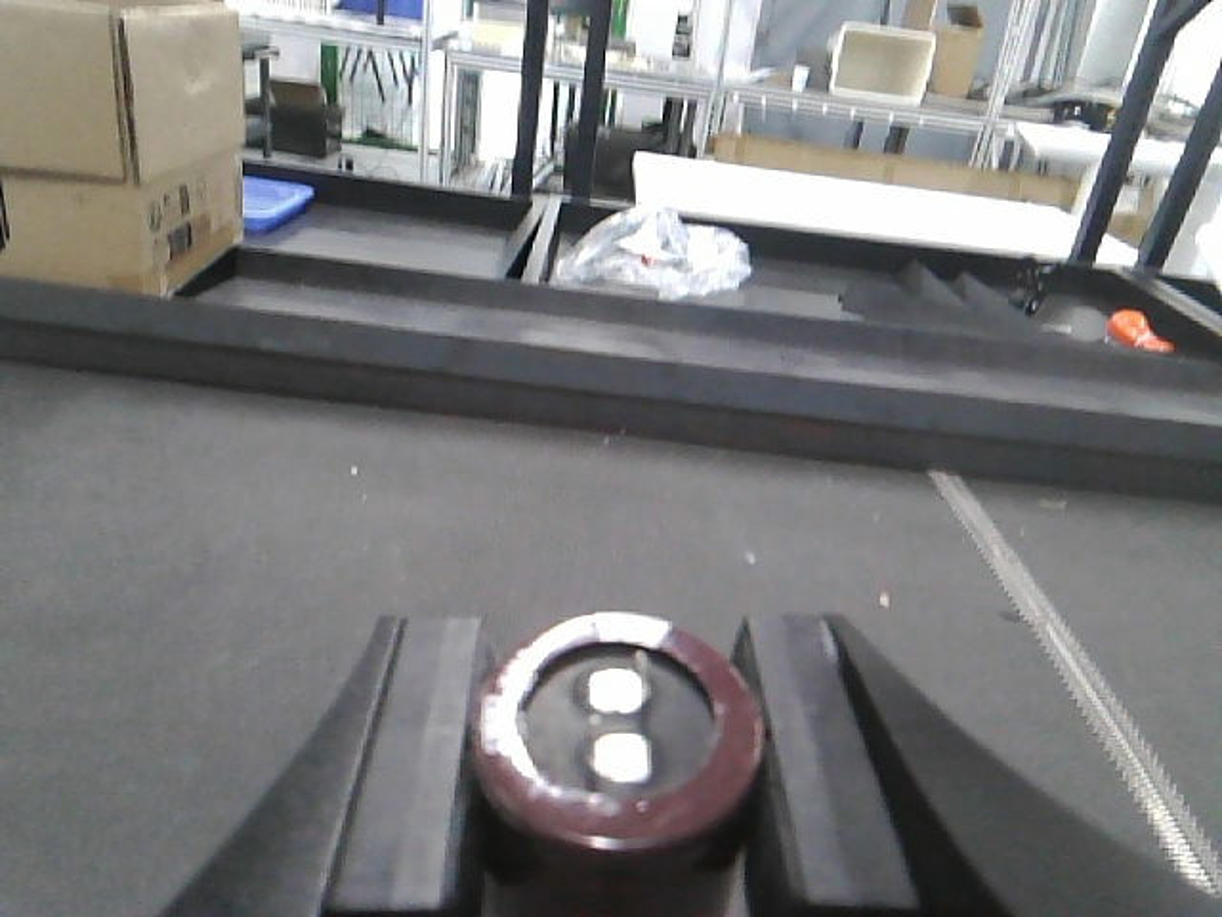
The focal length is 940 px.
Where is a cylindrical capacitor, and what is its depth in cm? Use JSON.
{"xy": [615, 734], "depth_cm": 8.9}
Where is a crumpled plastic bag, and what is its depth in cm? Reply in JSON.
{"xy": [653, 251], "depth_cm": 147.0}
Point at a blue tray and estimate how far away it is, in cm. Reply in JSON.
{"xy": [277, 201], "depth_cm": 159.6}
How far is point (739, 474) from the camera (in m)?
0.778
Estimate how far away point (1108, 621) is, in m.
0.651
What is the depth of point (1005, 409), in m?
0.795
